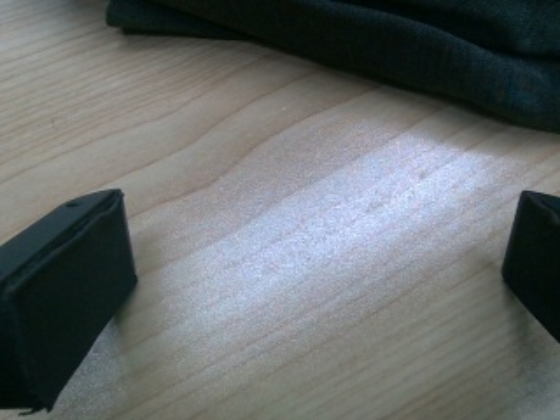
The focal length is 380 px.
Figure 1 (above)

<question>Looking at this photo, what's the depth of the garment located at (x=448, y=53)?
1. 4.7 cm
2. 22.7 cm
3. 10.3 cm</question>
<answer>3</answer>
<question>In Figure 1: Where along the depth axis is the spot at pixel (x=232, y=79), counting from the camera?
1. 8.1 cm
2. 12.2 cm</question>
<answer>2</answer>
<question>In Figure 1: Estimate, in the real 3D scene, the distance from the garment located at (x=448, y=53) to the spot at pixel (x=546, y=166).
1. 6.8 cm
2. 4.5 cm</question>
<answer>2</answer>
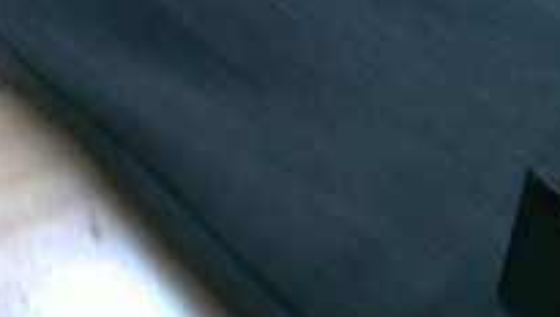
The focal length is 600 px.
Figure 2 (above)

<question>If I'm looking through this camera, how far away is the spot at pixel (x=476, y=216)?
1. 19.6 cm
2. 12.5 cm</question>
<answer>2</answer>
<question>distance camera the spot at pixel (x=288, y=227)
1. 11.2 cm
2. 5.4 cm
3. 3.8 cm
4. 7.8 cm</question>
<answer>1</answer>
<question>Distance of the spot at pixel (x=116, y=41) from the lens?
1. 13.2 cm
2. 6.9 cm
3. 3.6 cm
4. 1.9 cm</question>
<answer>1</answer>
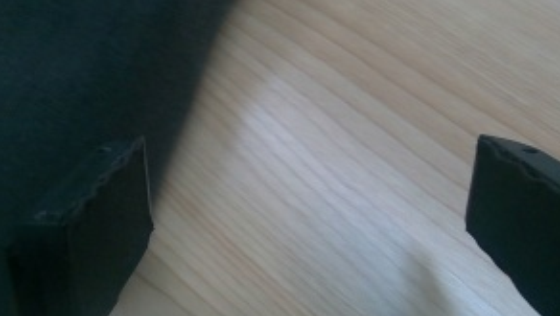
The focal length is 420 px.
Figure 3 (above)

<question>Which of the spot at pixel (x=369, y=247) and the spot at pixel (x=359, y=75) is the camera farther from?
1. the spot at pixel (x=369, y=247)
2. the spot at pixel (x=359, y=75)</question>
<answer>2</answer>
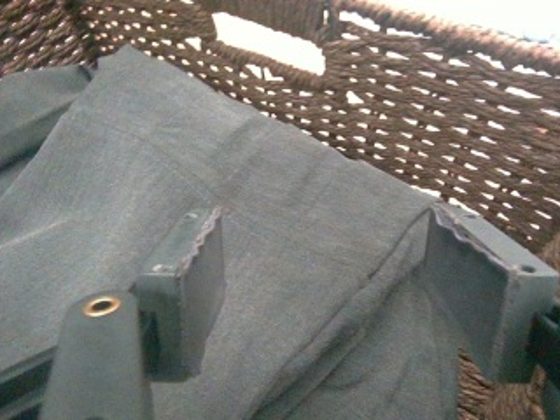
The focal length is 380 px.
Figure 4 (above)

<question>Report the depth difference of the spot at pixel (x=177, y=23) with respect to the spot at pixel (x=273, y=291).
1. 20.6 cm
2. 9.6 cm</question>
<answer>2</answer>
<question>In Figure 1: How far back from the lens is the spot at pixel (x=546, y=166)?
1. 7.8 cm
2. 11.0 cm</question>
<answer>2</answer>
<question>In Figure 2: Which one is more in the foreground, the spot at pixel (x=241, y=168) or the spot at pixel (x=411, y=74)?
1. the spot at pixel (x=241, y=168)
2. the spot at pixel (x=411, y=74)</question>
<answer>1</answer>
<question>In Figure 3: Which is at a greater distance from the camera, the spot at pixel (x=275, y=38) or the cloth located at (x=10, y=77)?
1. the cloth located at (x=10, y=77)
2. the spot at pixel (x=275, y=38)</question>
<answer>2</answer>
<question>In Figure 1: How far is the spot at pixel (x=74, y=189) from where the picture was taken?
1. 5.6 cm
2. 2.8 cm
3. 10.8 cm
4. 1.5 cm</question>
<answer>3</answer>
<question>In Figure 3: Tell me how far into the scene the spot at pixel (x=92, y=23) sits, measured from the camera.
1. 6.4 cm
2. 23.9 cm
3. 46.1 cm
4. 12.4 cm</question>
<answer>4</answer>
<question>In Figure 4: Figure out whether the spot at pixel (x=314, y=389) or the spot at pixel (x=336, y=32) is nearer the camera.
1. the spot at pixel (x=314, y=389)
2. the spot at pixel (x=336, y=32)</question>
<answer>1</answer>
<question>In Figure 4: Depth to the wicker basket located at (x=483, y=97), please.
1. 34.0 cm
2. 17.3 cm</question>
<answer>2</answer>
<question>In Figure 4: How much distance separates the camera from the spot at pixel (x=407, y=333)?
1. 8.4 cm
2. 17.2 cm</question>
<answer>2</answer>
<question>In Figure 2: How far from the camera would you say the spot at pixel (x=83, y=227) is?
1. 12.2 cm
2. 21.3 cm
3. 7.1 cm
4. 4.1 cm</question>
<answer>1</answer>
